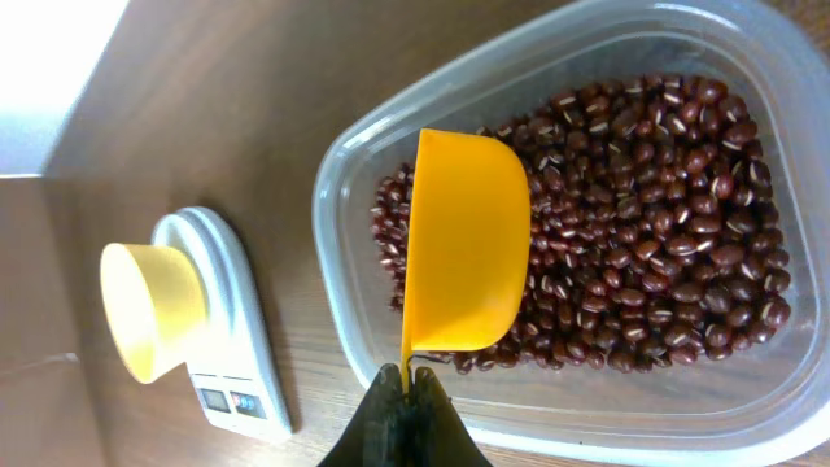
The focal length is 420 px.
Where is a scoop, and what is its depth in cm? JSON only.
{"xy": [468, 248], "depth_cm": 10.2}
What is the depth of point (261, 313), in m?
0.369
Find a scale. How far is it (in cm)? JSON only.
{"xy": [231, 371], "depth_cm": 38.0}
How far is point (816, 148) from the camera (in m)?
0.102
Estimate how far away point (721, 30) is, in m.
0.103
